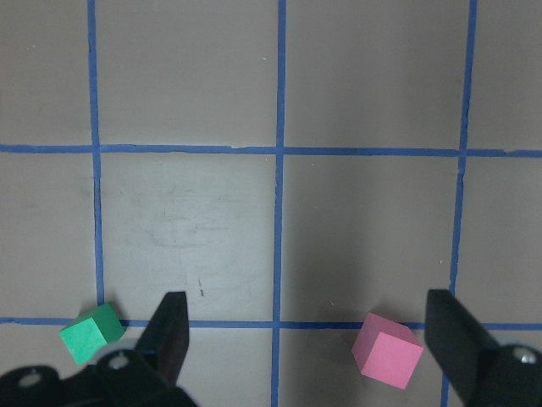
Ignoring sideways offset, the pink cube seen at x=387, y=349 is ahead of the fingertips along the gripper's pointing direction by 28.8 centimeters.
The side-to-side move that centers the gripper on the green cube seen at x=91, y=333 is 24.6 centimeters to the left.
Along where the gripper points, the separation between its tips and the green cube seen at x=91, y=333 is 28.7 centimeters.
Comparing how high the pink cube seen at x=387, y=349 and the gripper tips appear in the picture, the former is lower.
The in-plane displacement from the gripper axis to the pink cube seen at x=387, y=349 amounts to 11.5 centimeters to the right and 20.3 centimeters down.
